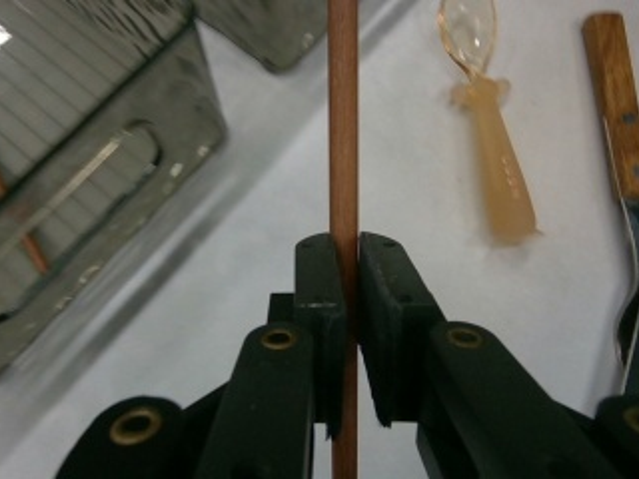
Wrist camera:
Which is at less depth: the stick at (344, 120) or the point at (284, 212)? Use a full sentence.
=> In this photo, of the stick at (344, 120) and the point at (284, 212), the one closer to the camera is the stick at (344, 120).
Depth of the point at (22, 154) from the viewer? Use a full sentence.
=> The point at (22, 154) lies at roughly 0.193 meters from the camera.
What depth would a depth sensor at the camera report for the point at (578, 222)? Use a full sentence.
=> In this image, the depth of the point at (578, 222) is roughly 0.198 meters.
